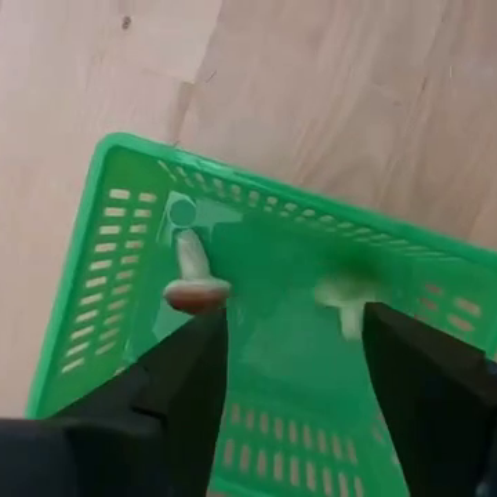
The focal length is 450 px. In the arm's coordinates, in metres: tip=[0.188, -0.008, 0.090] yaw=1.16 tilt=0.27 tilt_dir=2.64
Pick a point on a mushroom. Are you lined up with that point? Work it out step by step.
Mushroom: pixel (195, 294)
Going straight down, the gripper lands at: (269, 276)
Error right in the picture ≈ -0.032 m
Error up in the picture ≈ -0.003 m
Picture right, in the arm's axes = (cos(yaw), sin(yaw)) = (cos(1.16), sin(1.16)) = (0.399, 0.917)
Picture up, in the arm's axes = (-sin(yaw), cos(yaw)) = (-0.917, 0.399)
Move = error right · picture right + error up · picture up = -0.032 · (0.399, 0.917) + (-0.003) · (-0.917, 0.399) = (-0.010, -0.031) m
Target = tip + move = (0.188, -0.008) + (-0.010, -0.031) = (0.178, -0.039) m
Distance to move = √((-0.010)² + (-0.031)²) = 0.033 m
Lined up (within 0.02 m)? 0.033 ≥ 0.02, so no
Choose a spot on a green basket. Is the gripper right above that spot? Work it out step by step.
Green basket: pixel (305, 446)
Going straight down, the gripper lands at: (269, 276)
Error right in the picture ≈ 0.014 m
Error up in the picture ≈ -0.073 m
Picture right, in the arm's axes = (cos(yaw), sin(yaw)) = (cos(1.16), sin(1.16)) = (0.399, 0.917)
Picture up, in the arm's axes = (-sin(yaw), cos(yaw)) = (-0.917, 0.399)
Move = error right · picture right + error up · picture up = 0.014 · (0.399, 0.917) + (-0.073) · (-0.917, 0.399) = (0.073, -0.016) m
Target = tip + move = (0.188, -0.008) + (0.073, -0.016) = (0.261, -0.024) m
Distance to move = √(0.073² + (-0.016)²) = 0.075 m
Lined up (within 0.02 m)? 0.075 ≥ 0.02, so no
